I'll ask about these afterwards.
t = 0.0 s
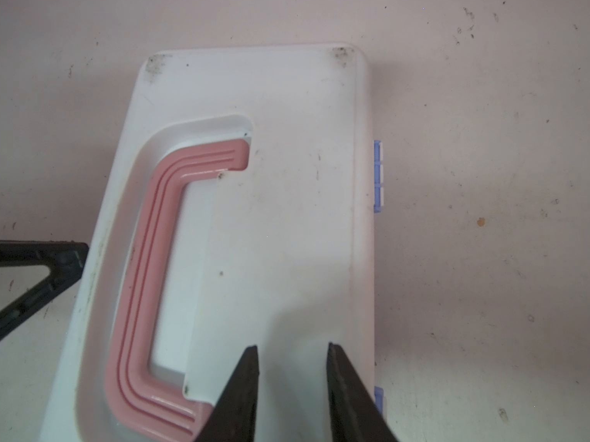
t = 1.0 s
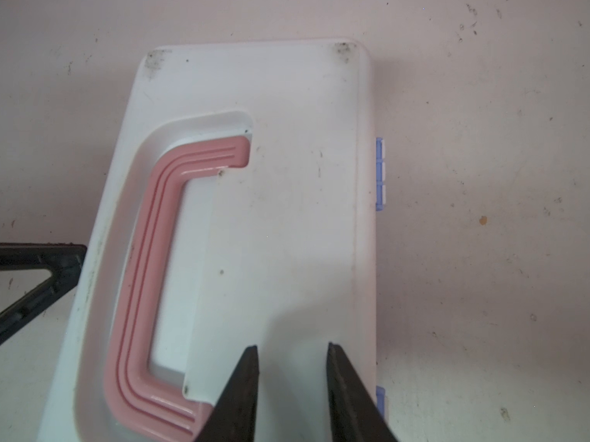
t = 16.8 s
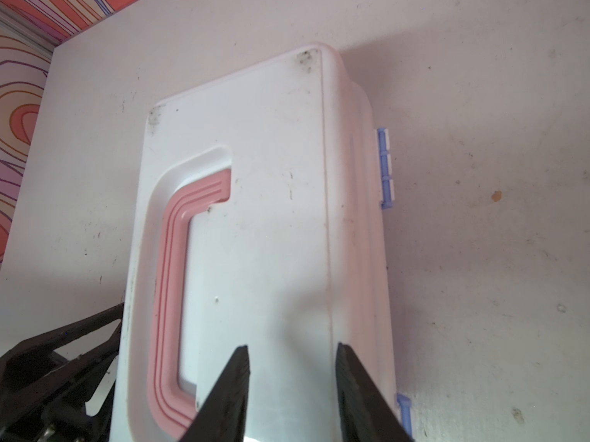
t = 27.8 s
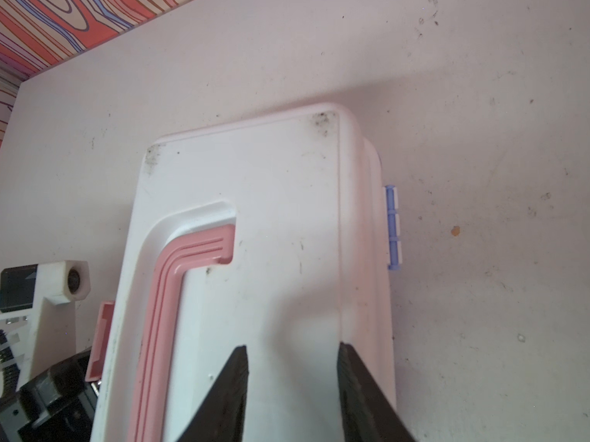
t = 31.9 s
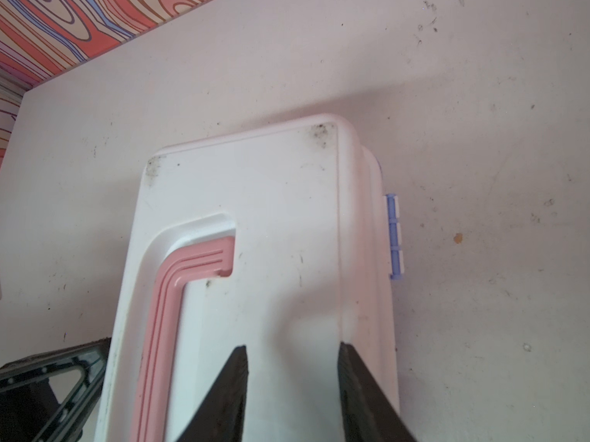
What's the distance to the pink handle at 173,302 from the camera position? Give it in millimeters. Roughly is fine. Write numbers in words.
one hundred forty-four millimetres
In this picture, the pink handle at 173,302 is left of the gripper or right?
left
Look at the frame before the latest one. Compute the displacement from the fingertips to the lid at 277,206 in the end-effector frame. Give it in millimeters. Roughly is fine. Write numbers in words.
left: four millimetres, up: thirty-three millimetres, forward: fifty-three millimetres
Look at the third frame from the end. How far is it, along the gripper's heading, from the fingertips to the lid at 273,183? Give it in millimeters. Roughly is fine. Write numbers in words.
fifty-six millimetres
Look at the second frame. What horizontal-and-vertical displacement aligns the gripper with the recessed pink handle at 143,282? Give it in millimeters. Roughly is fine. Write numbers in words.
left: sixty-six millimetres, up: six millimetres
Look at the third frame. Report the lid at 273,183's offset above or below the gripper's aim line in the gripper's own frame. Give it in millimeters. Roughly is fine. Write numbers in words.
up: forty-three millimetres
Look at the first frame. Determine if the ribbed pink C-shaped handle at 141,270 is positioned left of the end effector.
yep
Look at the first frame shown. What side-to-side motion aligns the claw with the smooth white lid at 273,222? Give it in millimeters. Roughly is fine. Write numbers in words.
left: five millimetres
